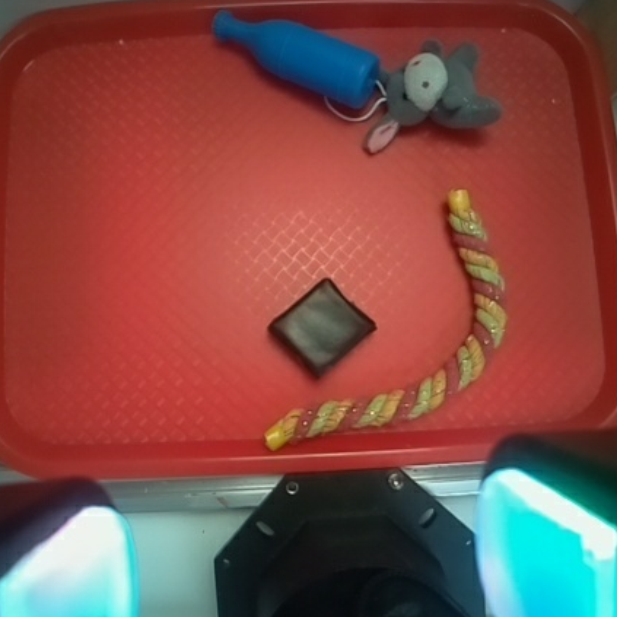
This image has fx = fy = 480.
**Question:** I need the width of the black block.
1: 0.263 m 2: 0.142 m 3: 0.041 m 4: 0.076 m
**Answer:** 3: 0.041 m

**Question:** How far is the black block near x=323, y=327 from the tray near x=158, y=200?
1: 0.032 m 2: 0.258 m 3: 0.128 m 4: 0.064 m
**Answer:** 3: 0.128 m

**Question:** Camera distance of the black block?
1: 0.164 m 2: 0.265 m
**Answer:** 2: 0.265 m

